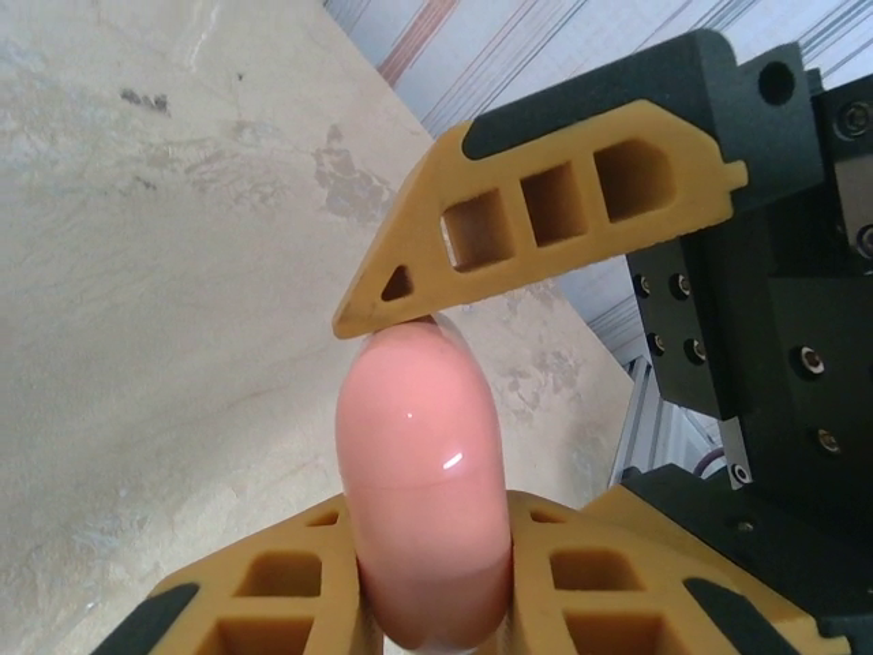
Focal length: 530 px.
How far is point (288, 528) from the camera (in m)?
0.076
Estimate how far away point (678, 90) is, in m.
0.073
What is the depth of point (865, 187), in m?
0.082
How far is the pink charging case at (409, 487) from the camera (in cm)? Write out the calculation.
Real size: about 1.9 cm
Endpoints: (346, 495), (503, 477)
Size in pixels = sqrt((503 - 346)^2 + (495 - 477)^2) = 158 px
Distance from the camera = focal length * real size / size in pixels = 530 * 1.9 / 158 = 6.4 cm
